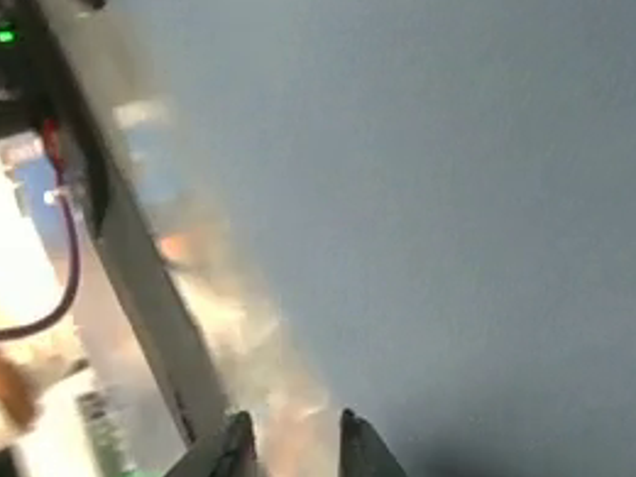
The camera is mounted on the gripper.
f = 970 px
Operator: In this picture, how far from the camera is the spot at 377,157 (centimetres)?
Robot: 18.2 centimetres
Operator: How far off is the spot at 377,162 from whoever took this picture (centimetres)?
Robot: 18.3 centimetres
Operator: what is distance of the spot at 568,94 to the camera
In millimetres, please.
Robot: 123 millimetres
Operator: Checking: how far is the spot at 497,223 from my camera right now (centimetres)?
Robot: 14.8 centimetres
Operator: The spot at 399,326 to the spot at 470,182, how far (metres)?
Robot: 0.055 metres
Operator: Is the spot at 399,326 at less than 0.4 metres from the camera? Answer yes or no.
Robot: yes
